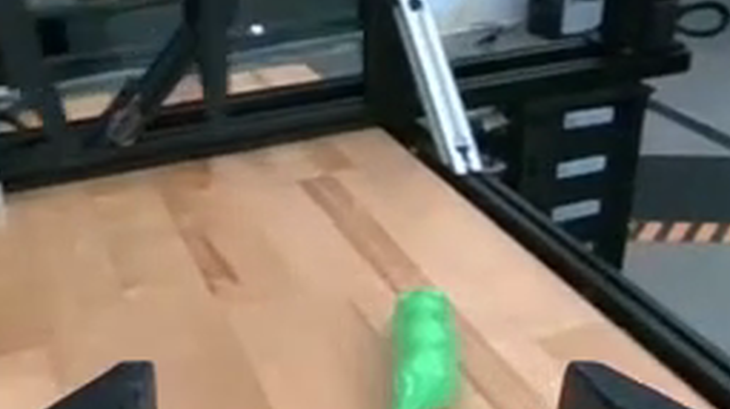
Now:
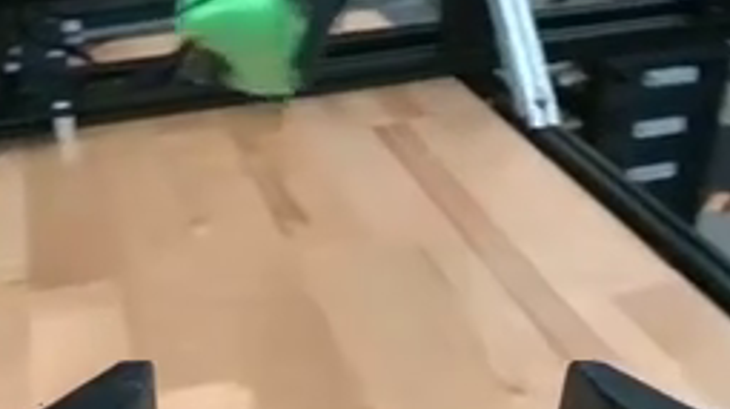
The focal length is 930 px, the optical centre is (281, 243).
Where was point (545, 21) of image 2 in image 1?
[463, 69]
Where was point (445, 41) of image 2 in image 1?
[368, 92]
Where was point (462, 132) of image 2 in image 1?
[387, 183]
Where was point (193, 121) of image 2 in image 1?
[122, 183]
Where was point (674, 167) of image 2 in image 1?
[597, 204]
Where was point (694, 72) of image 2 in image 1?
[610, 113]
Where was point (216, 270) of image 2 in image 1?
[147, 333]
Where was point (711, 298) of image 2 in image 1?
[632, 336]
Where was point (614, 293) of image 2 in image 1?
[538, 335]
